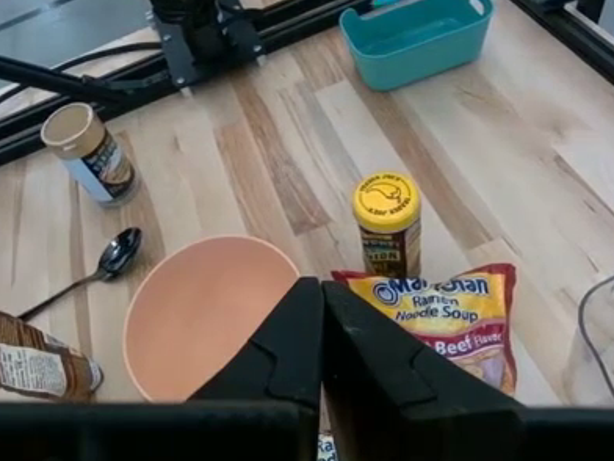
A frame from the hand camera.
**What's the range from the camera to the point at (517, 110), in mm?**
About 539 mm

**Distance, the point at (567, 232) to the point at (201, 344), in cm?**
About 33.3 cm

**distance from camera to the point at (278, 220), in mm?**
About 520 mm

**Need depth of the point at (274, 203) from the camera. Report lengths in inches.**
About 21.0 in

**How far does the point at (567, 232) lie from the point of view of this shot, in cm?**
About 45.5 cm

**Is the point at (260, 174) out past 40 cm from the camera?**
Yep

